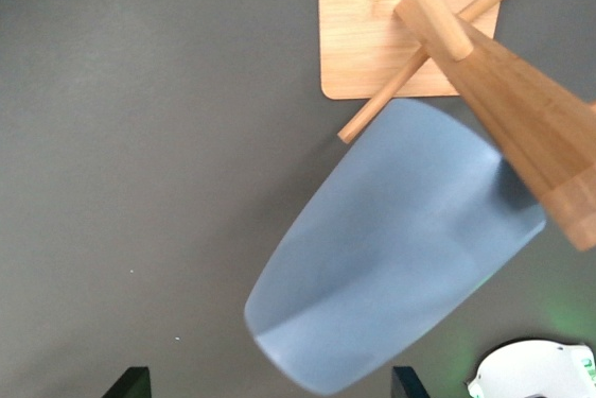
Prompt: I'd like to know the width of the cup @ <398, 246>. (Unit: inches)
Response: 2.7 inches

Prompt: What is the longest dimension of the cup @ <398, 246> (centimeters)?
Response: It's about 10.7 centimeters long.

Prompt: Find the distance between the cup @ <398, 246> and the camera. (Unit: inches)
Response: 5.4 inches, roughly.

